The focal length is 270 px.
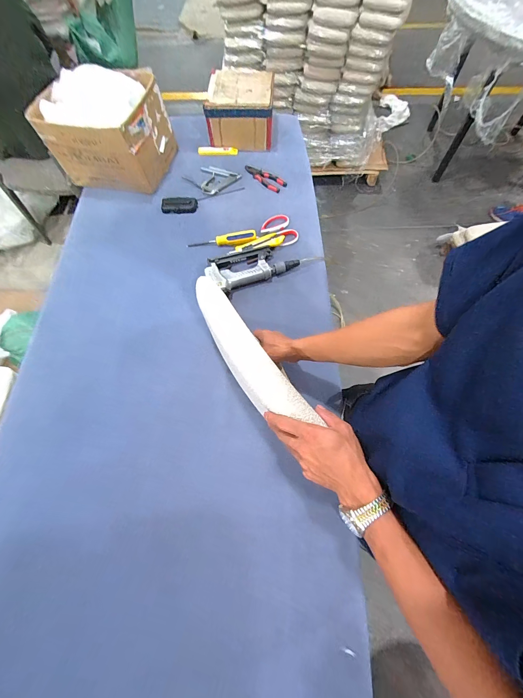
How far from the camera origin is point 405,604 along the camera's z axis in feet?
0.93

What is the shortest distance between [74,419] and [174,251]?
19.64 inches

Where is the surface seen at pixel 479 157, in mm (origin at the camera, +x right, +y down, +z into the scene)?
(1604, -1412, 2011)

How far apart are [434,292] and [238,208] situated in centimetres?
128.5

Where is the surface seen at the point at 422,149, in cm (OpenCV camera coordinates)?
(120.6, -149.6, 205.0)

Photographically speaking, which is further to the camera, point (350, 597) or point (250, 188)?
point (250, 188)

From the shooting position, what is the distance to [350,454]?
0.35m

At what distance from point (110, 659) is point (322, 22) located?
2250 millimetres

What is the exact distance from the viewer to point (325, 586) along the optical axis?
481 millimetres

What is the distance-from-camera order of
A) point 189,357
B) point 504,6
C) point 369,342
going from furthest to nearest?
1. point 504,6
2. point 189,357
3. point 369,342

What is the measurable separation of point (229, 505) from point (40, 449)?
0.43m

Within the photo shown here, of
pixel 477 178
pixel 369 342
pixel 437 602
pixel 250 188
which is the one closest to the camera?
pixel 437 602

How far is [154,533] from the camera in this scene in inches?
19.54

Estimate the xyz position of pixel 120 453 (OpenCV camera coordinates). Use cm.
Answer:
(-28.8, 21.5, 55.9)

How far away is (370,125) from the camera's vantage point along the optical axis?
168.9cm

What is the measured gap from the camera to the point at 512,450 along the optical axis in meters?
0.18

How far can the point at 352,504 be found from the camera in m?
0.33

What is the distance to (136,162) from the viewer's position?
0.80 m

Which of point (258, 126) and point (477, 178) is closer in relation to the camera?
point (258, 126)

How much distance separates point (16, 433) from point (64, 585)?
331 millimetres

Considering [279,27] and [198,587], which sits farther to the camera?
[279,27]

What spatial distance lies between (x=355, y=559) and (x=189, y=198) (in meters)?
1.01

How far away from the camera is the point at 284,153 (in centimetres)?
93.9
